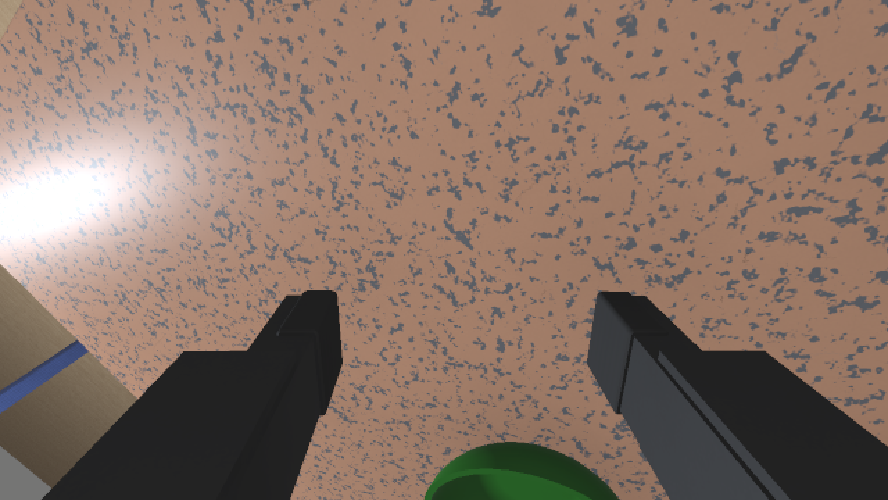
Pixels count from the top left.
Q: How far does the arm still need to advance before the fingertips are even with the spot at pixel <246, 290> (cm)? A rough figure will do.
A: Approx. 8 cm.
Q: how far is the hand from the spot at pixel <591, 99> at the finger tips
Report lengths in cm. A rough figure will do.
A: My estimate: 7 cm.
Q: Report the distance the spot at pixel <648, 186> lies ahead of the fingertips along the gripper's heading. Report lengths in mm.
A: The spot at pixel <648, 186>: 13 mm.
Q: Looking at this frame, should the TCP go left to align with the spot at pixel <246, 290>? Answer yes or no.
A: yes
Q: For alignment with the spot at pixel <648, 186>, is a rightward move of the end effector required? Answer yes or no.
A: yes
